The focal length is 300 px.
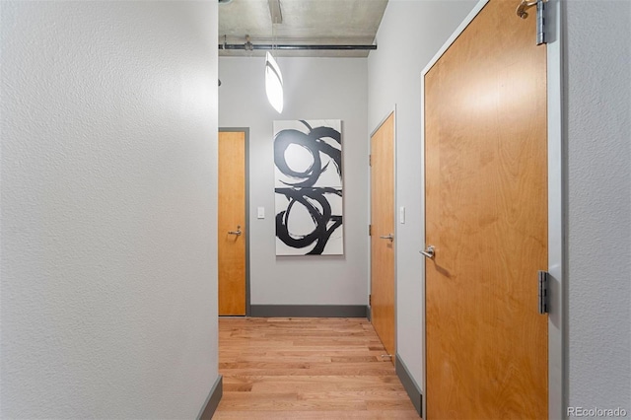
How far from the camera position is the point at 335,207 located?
3152mm

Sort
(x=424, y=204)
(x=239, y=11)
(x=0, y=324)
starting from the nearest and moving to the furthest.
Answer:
(x=0, y=324) < (x=424, y=204) < (x=239, y=11)

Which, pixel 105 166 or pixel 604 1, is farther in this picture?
pixel 105 166

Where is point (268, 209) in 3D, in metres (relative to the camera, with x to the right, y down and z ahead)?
(-0.50, -0.01, 3.20)

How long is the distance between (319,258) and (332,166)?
1.00 metres

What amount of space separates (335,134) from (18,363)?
114 inches

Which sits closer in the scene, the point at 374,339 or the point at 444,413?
the point at 444,413

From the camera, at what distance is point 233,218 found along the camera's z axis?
320 centimetres

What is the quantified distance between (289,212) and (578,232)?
2.60 m

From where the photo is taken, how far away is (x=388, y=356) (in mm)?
2281

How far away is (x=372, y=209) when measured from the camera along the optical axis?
301 cm

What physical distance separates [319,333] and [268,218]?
1.27 meters

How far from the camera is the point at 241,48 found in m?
2.90

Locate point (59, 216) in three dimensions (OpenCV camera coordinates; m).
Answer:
(-0.59, 0.01, 0.68)

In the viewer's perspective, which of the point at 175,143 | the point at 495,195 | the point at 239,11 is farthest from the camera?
the point at 239,11

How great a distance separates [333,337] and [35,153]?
253cm

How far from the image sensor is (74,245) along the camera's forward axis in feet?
2.38

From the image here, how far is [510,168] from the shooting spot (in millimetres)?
935

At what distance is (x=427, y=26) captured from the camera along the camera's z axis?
1.58 m

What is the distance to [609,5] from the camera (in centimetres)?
64

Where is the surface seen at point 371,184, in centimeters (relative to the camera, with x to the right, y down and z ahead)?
(57, -26, 304)

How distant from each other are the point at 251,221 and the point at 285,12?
1.96 m

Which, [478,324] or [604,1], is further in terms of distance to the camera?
[478,324]
